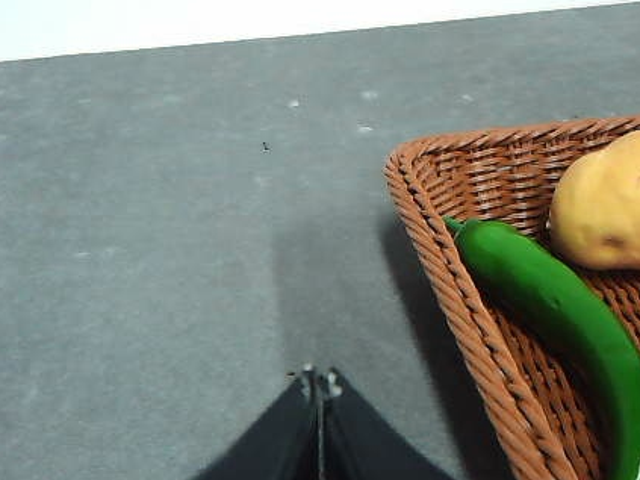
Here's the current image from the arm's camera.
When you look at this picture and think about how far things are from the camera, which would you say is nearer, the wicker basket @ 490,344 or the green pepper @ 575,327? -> the wicker basket
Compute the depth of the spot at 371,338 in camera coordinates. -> 0.314m
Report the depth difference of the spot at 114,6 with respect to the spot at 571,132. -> 0.313m
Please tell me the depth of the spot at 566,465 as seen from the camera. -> 0.190m
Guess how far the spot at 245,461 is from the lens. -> 0.093m
